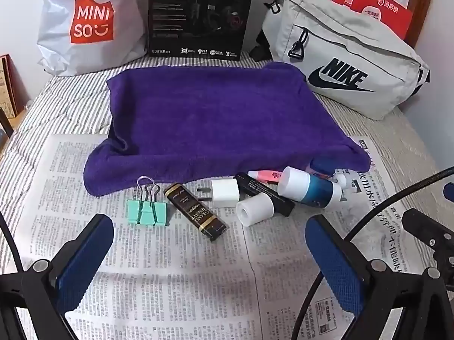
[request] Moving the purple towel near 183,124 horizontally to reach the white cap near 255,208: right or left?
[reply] right
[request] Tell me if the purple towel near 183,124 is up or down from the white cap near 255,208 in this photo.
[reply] up
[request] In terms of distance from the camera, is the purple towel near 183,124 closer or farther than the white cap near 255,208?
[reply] farther
